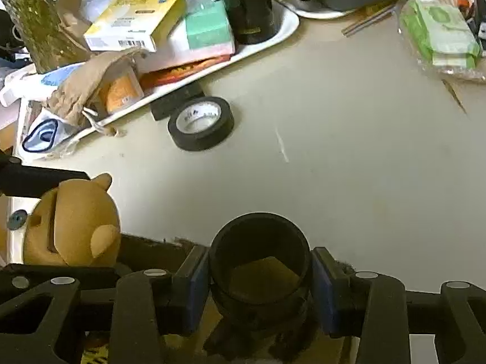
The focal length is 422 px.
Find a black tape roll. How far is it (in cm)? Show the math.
Position in the image: (202, 124)
Opposite edges: (171, 139), (231, 109)
Apparent span = √((231 - 171)² + (139 - 109)²) = 67 px
Actual span ≈ 7.3 cm
Depth = focal length · actual span / apparent span = 422 · 7.3 / 67 = 46.0 cm
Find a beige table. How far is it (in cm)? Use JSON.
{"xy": [378, 159], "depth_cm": 38.6}
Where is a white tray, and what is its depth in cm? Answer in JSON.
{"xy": [284, 26], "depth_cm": 58.5}
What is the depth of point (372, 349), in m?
0.065
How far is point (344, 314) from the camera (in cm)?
9.3
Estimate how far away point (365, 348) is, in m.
0.065
